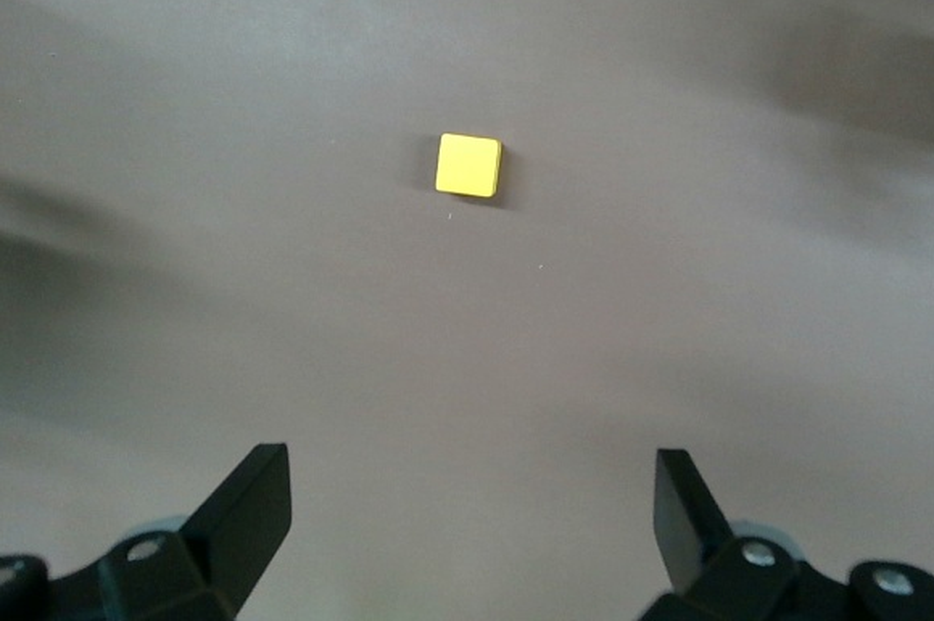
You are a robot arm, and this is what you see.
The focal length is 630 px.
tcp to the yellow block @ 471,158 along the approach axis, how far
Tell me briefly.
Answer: About 38.5 cm, forward only.
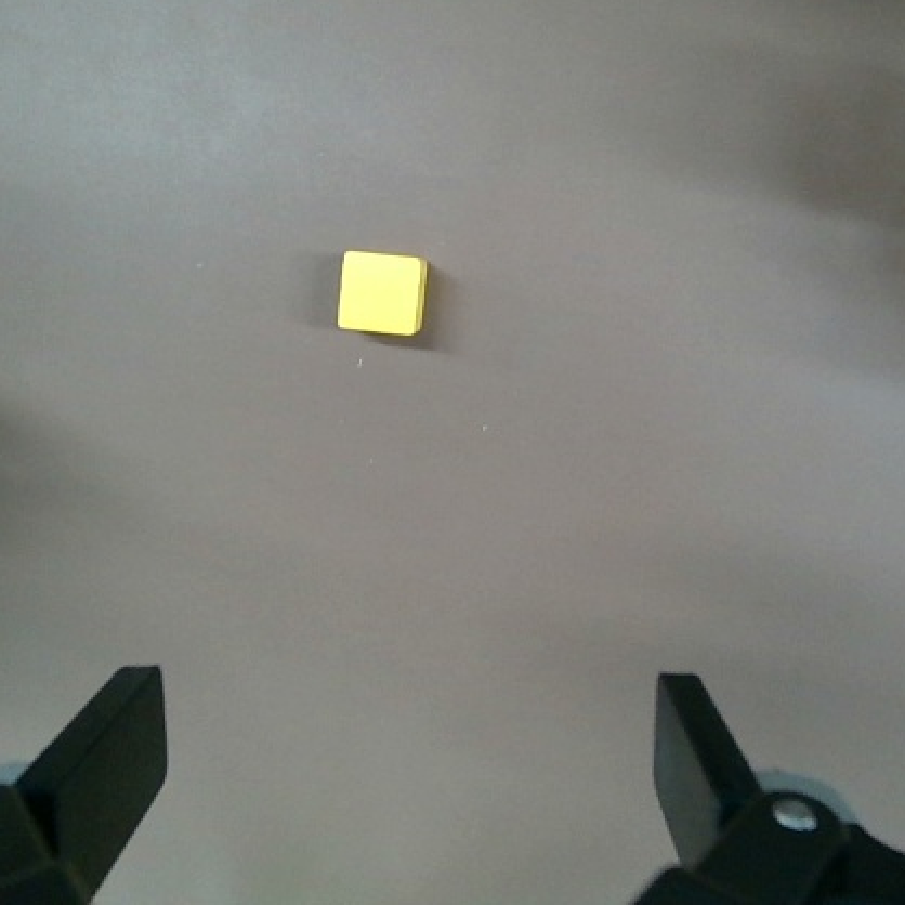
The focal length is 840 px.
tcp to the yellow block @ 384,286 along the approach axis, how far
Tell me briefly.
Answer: About 38.2 cm, forward only.
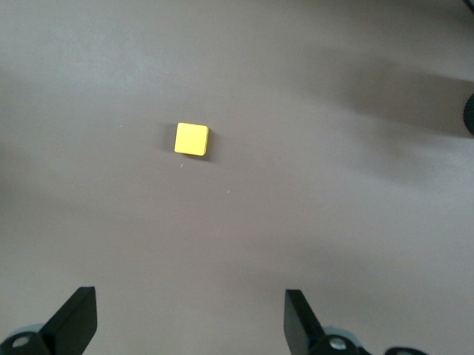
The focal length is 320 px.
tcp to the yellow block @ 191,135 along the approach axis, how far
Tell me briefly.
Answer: About 38.3 cm, forward only.
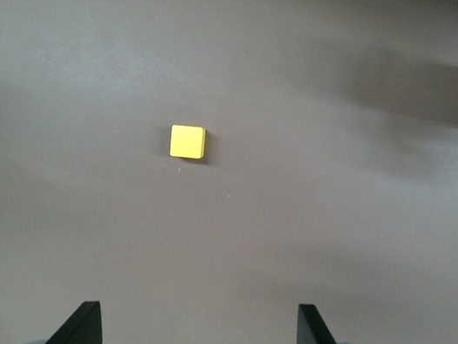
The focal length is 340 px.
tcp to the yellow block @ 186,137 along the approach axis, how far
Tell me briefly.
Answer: About 38.3 cm, forward only.
